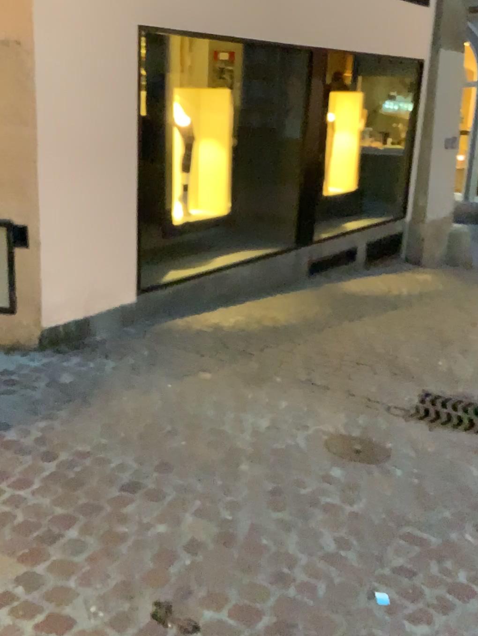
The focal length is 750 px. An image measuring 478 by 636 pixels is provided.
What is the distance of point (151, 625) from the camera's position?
6.83 feet

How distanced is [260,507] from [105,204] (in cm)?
234

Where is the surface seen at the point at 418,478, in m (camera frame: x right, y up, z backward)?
(0.73, -0.66, -3.11)

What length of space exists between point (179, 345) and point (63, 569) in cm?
235

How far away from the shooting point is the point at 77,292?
4.51m

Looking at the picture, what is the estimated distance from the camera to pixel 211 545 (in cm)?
251

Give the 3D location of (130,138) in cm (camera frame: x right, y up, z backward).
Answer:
(-65, 108, -448)

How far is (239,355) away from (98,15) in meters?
2.09

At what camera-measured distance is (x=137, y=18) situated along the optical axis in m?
4.36

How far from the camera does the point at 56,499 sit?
273cm

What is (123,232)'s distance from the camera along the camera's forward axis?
15.2 feet

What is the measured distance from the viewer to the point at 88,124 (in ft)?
13.9

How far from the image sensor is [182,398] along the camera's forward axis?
3.78m

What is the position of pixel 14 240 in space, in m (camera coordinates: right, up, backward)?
(-1.26, 0.44, -4.19)

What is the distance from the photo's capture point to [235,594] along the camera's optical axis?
2.26 m

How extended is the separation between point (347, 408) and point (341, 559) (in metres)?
1.41

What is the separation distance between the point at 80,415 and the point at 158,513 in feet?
3.08
